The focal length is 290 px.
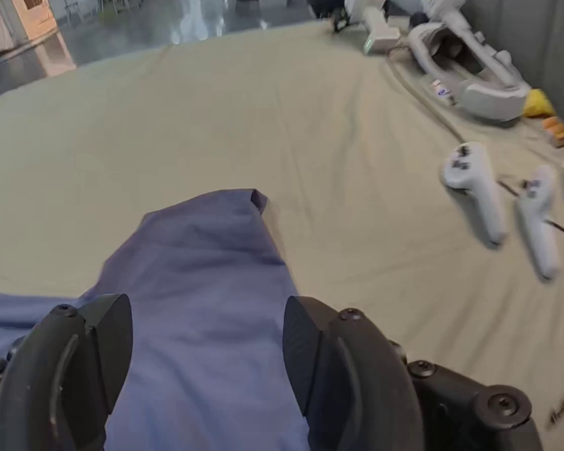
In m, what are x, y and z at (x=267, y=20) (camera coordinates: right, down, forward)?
(-0.040, -1.911, 2.252)

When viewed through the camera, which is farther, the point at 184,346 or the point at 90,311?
the point at 184,346

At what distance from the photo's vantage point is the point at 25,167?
0.38 m

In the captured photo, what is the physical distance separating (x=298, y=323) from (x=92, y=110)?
62.0 centimetres

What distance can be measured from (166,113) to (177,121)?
0.04 metres

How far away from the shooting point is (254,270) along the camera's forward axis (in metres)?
0.27

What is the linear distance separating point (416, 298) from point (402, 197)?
122 millimetres

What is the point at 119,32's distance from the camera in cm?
276.9

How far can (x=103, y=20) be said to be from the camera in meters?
3.46

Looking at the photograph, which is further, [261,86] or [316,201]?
[261,86]

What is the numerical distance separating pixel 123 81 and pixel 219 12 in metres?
3.03

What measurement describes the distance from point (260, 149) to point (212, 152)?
68 millimetres

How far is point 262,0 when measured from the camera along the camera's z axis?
8.268 feet

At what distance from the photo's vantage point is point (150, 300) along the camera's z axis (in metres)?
0.25

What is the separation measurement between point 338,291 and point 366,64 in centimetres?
49.6

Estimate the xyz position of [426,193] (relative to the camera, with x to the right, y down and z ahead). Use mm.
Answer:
(179, -31, 331)

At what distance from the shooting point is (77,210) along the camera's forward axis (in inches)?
12.66

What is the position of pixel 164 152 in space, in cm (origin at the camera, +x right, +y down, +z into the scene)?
(-17.1, -10.5, 38.7)

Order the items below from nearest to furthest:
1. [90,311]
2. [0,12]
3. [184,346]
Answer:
1. [90,311]
2. [184,346]
3. [0,12]

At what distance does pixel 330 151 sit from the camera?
379mm

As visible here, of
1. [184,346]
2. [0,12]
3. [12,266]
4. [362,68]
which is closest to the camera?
[184,346]

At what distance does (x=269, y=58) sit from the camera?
0.57 metres

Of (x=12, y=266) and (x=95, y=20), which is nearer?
(x=12, y=266)
